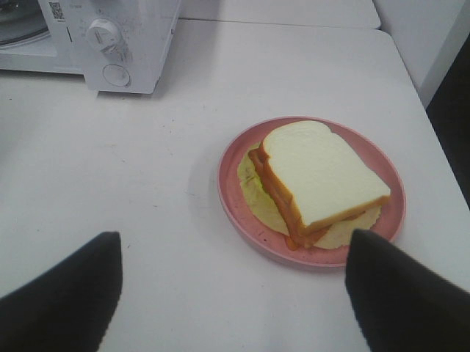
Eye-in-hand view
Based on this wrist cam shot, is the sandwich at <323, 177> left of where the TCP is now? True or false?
False.
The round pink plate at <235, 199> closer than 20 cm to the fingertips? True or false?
False.
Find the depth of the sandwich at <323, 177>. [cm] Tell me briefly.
About 38.1 cm from the camera.
